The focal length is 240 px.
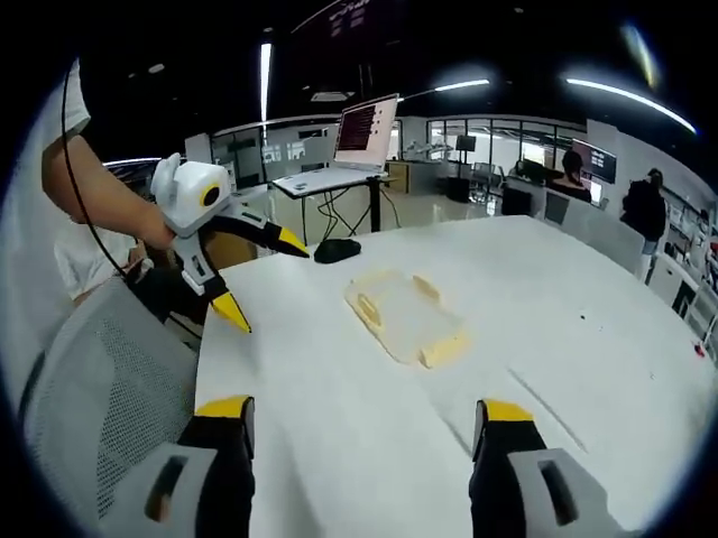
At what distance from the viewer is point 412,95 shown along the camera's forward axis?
4.069m

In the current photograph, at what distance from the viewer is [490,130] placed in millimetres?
3930

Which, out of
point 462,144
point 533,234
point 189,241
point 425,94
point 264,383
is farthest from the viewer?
point 425,94

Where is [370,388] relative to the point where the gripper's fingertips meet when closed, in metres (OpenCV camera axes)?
(-0.002, 0.051, 0.102)

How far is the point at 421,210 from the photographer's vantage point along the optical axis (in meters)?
3.724

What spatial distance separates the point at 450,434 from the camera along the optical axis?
17.6 cm

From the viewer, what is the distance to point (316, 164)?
16.113 feet

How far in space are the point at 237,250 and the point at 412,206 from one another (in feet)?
10.214

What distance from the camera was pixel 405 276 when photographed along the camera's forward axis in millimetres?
414

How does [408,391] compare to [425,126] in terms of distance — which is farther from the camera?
[425,126]

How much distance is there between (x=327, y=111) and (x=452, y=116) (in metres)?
3.053

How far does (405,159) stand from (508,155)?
7.996 feet

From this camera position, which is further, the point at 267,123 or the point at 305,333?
the point at 267,123

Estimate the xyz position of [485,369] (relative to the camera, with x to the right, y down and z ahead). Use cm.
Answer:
(14.2, 9.6, 23.3)

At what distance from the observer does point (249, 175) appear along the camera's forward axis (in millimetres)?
4865

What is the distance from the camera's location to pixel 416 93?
3908mm

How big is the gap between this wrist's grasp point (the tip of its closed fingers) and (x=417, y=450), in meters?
0.104

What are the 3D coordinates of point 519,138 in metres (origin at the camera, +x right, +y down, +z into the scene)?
(3.420, -3.209, 3.500)

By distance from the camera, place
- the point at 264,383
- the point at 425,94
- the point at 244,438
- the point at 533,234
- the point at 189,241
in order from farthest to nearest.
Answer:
the point at 425,94 → the point at 533,234 → the point at 264,383 → the point at 189,241 → the point at 244,438

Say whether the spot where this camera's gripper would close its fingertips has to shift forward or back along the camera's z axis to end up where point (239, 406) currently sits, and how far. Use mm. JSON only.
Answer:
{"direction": "back", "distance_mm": 43}

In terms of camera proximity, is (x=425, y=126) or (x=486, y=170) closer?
(x=486, y=170)

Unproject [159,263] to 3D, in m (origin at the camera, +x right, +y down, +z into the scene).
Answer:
(-1.565, -0.174, 1.327)

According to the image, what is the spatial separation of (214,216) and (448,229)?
57.8 centimetres

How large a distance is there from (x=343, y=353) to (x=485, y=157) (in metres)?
5.814

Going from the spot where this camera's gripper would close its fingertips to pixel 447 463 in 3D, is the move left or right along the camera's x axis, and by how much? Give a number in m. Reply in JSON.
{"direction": "right", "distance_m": 0.062}

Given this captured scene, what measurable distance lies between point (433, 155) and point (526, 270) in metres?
5.383

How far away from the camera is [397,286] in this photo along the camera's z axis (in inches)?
15.08
